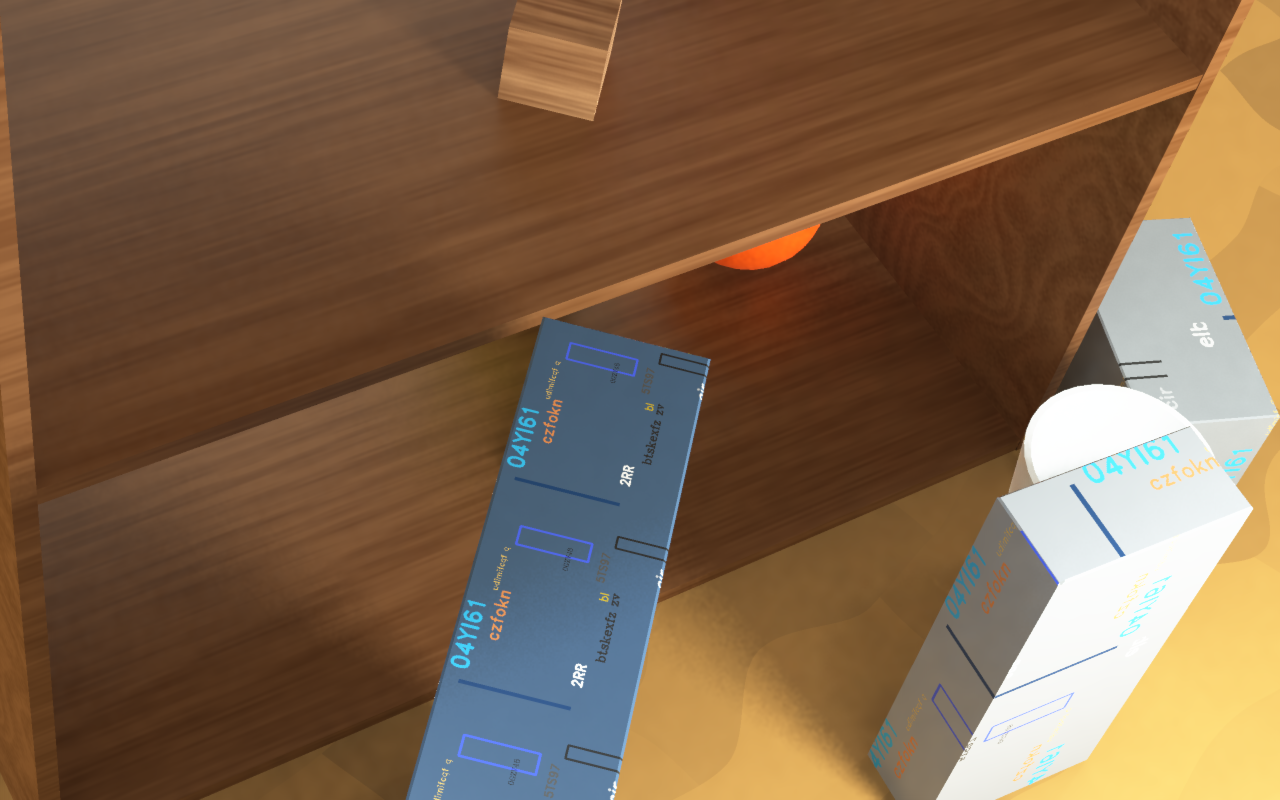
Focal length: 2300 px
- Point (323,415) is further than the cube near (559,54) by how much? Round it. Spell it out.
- twenty-two centimetres
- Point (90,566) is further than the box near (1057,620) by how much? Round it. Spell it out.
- thirteen centimetres
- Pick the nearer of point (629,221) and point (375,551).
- point (629,221)
